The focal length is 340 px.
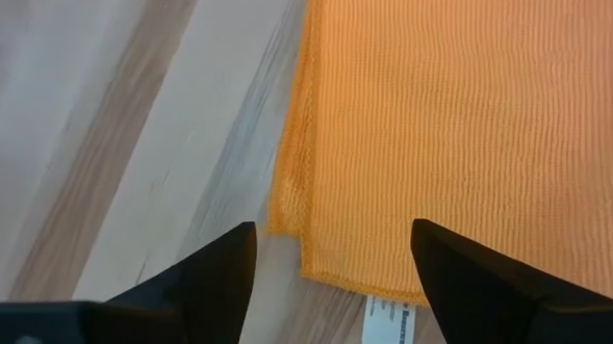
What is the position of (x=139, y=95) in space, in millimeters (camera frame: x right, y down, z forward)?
(-85, -39, 171)

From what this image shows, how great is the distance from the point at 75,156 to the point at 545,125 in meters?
0.224

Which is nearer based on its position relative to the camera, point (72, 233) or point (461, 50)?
point (461, 50)

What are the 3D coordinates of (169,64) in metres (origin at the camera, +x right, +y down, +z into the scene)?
(-0.070, -0.054, 0.170)

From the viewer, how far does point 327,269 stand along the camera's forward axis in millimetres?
151

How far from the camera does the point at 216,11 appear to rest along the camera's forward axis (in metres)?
0.168

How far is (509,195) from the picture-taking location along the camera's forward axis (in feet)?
0.467

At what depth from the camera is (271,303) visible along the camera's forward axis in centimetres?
15.3

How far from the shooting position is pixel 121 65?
17.4 cm

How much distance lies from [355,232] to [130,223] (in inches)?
4.37

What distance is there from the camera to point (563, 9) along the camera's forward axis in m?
0.144

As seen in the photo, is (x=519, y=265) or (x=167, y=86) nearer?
(x=519, y=265)

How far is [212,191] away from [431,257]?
106mm

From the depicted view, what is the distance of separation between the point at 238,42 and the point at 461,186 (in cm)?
12.3

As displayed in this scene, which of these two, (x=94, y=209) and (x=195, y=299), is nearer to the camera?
(x=195, y=299)

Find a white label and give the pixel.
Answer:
(391,324)

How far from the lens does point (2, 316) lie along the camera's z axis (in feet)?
0.113

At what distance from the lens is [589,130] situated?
0.458ft
